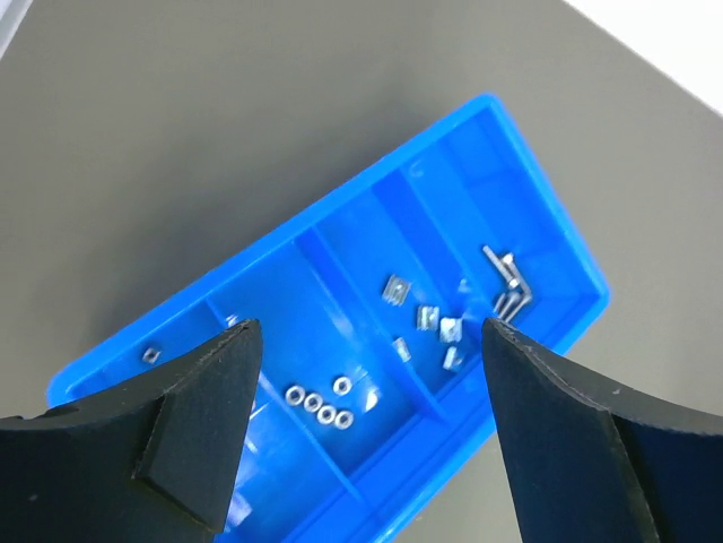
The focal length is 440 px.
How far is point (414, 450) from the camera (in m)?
0.326
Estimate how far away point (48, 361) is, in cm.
28.7
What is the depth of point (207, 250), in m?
0.328
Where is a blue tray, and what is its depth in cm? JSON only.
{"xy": [514, 182], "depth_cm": 35.9}
